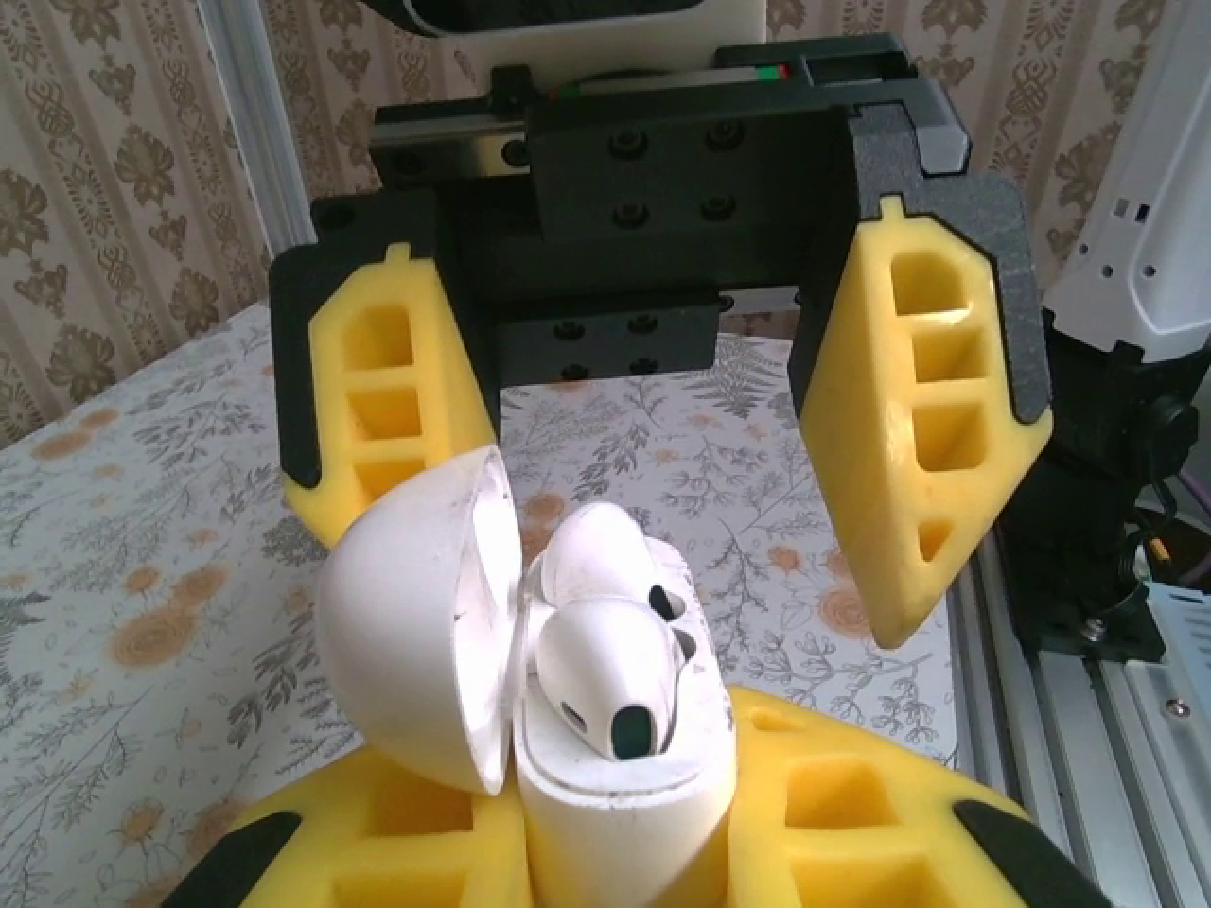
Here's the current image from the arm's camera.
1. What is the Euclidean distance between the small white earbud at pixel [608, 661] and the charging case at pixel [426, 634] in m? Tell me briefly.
Roughly 0.015 m.
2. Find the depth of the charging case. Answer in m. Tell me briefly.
0.057 m, roughly.
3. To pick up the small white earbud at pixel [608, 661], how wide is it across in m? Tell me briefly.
0.013 m
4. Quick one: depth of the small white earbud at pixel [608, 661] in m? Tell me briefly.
About 0.063 m from the camera.
